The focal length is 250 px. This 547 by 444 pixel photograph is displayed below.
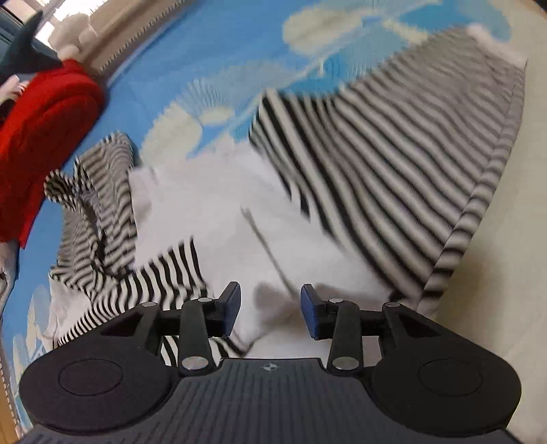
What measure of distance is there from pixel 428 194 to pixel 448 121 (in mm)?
83

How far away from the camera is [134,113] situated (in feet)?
1.342

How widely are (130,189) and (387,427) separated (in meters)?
0.337

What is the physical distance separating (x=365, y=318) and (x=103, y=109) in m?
0.738

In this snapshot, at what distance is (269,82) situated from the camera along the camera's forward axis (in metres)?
0.276

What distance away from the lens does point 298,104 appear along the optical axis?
0.620ft

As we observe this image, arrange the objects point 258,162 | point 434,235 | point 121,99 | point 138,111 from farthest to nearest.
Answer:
point 121,99 > point 138,111 > point 258,162 > point 434,235

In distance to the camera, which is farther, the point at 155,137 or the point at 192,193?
the point at 155,137

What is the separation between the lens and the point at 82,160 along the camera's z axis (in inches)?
13.06

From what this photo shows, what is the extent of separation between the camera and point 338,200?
0.589 feet

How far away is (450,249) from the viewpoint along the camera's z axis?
14.0 cm

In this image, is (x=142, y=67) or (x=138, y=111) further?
(x=142, y=67)

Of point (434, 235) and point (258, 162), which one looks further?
point (258, 162)

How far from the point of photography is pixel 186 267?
219 mm

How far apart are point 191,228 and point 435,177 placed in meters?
0.222

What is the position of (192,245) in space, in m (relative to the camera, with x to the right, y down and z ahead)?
(-0.070, 0.014, 0.226)

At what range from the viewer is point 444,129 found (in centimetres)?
17.0

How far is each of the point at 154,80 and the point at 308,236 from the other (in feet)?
1.568

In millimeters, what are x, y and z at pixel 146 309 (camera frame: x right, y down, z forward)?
(-45, 30, 83)

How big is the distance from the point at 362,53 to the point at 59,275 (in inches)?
21.23

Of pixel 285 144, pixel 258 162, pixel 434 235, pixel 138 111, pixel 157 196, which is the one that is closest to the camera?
pixel 434 235

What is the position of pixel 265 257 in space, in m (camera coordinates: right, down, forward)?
(-0.003, 0.022, 0.200)

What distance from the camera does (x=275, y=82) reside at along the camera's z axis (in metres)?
0.272
